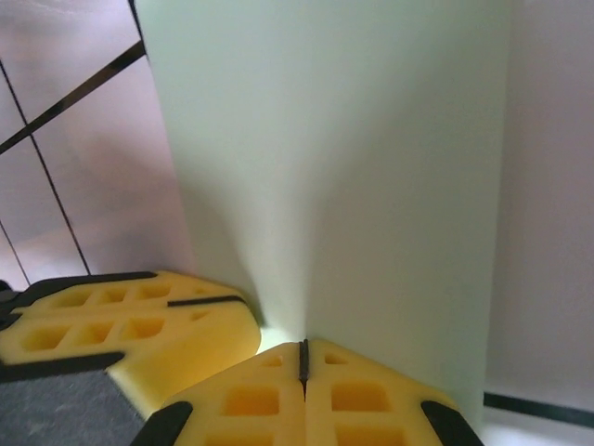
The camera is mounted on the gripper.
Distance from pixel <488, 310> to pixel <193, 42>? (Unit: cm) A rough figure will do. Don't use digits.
Nine centimetres
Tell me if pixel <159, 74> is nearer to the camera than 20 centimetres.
Yes
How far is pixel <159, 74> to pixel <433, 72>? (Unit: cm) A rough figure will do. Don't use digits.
Eight centimetres
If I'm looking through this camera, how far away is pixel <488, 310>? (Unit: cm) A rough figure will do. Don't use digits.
Seven centimetres
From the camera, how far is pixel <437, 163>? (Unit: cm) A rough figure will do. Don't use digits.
Seven centimetres
